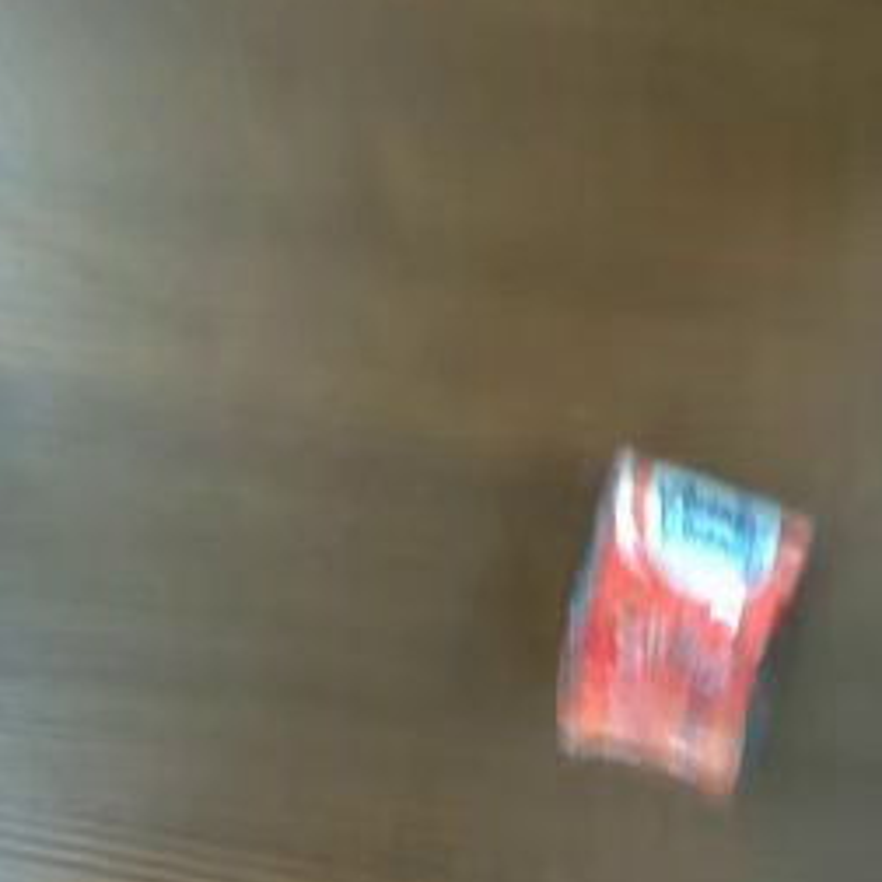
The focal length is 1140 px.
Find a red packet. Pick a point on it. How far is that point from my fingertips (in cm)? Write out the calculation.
Where the fingertips would meet: pixel (434, 708), depth ≈ 9.5 cm
Red packet: pixel (691, 582), depth ≈ 28.9 cm
Ahead = object depth - fingertip depth = 28.9 - 9.5 = 19.4 cm
Right of the fingertips ≈ 6.3 cm
Down from the fingertips ≈ 3.6 cm
Distance = √(ahead² + right² + down²) = √(19.4² + 6.3² + 3.6²) = 20.7 cm
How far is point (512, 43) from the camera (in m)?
0.312
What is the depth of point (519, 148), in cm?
31.2
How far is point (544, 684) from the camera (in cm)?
31.3
